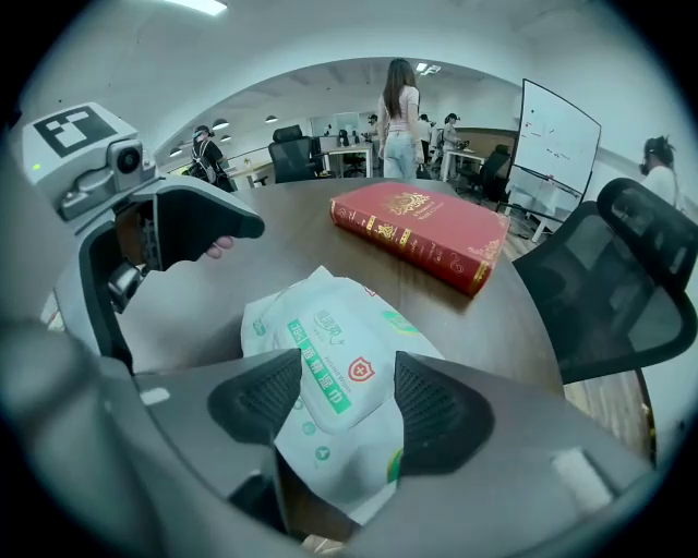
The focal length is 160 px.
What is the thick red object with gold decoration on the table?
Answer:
It is a thick hardcover book with gold lettering and ornaments.
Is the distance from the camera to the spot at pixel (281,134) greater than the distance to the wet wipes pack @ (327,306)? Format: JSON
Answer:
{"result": true}
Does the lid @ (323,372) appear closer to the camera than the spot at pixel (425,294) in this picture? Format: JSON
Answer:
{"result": true}
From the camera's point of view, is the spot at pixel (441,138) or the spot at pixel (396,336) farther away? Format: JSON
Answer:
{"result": "spot at pixel (441,138)"}
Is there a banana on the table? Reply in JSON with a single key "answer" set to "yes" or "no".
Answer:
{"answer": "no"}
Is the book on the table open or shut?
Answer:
Shut
